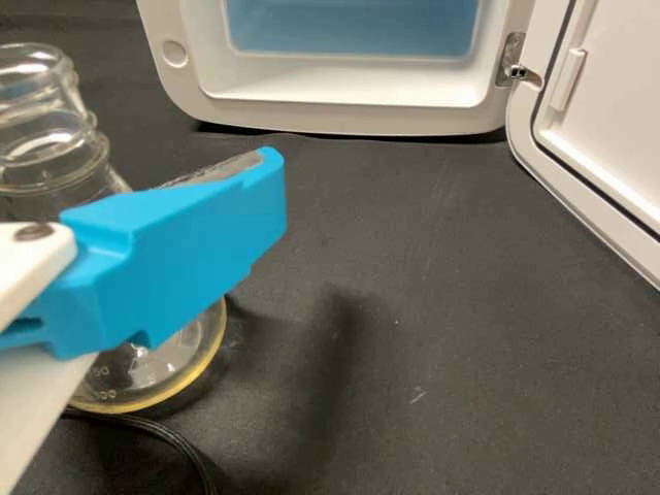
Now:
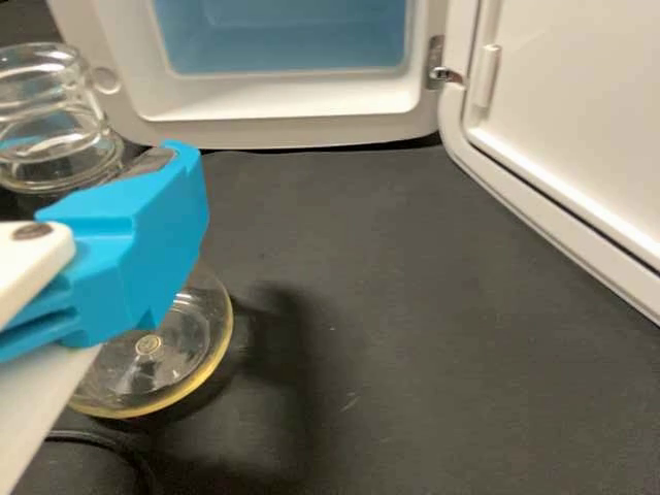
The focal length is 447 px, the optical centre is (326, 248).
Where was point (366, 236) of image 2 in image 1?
[427, 232]
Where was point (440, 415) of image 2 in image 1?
[505, 418]
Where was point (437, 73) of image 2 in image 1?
[512, 71]
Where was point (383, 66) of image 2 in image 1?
[447, 56]
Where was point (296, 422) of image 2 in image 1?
[362, 411]
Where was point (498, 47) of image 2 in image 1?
[584, 52]
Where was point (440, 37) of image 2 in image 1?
[519, 34]
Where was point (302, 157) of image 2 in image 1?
[360, 145]
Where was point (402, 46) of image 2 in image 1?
[469, 37]
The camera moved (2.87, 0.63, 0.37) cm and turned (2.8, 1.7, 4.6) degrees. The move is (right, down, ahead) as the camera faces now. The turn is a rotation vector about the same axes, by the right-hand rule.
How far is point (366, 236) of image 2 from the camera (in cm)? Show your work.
Match in image 1: (427, 232)
Lens distortion: small
Corrected for the turn = (427, 232) rotated by (-2.8, -1.7, -4.6) degrees = (412, 246)
Parallax in x = 412 - 366 = 46 px
Pixels from centre = 412 - 326 = 86 px
Depth = (focal length · move right - pixels from centre · move ahead) / parallax = (447 · 2.87 - 86 · 0.37) / 46 = (1282.89 - 31.82) / 46 = 1251.07 / 46 = 27.2 cm
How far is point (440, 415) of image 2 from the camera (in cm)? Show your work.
Match in image 1: (505, 418)
Lens distortion: small
Corrected for the turn = (505, 418) rotated by (-2.8, -1.7, -4.6) degrees = (507, 427)
Parallax in x = 507 - 440 = 67 px
Pixels from centre = 507 - 326 = 181 px
Depth = (focal length · move right - pixels from centre · move ahead) / parallax = (447 · 2.87 - 181 · 0.37) / 67 = (1282.89 - 66.97) / 67 = 1215.92 / 67 = 18.1 cm
